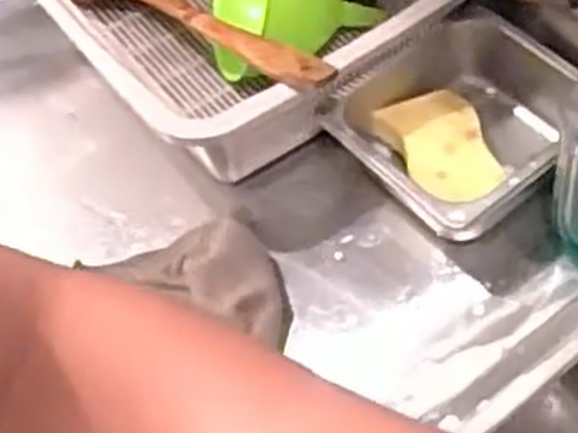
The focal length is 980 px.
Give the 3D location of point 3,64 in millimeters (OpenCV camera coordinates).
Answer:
(-262, -144, 959)

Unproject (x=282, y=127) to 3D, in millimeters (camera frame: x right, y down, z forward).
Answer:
(-4, -68, 757)

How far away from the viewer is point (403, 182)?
2.221ft

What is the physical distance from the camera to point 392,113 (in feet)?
2.476

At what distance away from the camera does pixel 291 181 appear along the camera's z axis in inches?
30.04

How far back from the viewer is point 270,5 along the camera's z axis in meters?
0.842

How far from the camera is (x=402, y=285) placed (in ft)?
2.340

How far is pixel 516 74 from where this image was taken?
2.462 feet

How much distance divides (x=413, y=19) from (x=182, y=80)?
235 mm

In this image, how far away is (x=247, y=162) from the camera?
29.84 inches

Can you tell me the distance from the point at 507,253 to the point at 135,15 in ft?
1.280

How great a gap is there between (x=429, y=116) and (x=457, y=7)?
0.086 m

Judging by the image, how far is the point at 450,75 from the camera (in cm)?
78.5

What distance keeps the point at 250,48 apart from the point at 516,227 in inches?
9.11

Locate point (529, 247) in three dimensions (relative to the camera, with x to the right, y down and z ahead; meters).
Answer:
(0.174, 0.023, 0.699)

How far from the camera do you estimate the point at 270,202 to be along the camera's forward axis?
0.743 metres
